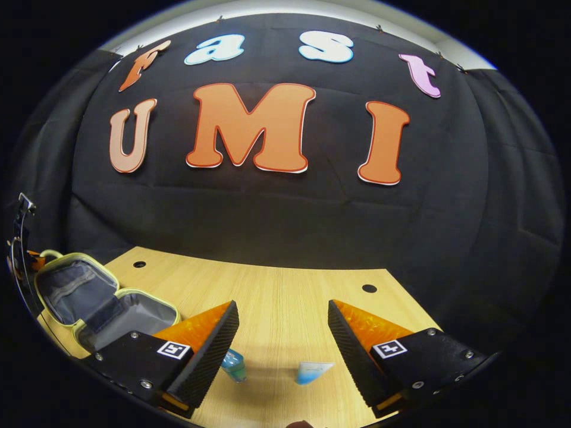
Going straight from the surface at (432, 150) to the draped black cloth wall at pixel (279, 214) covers 0.574 metres.
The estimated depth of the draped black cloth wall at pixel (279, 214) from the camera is 0.567 metres.
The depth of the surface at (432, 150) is 0.469 metres.
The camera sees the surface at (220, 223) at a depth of 0.584 metres.
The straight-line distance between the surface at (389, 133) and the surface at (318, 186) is 0.292 metres.
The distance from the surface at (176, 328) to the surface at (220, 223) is 0.518 metres.
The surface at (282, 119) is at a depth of 0.451 metres.
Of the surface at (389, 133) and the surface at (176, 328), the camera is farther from the surface at (389, 133).
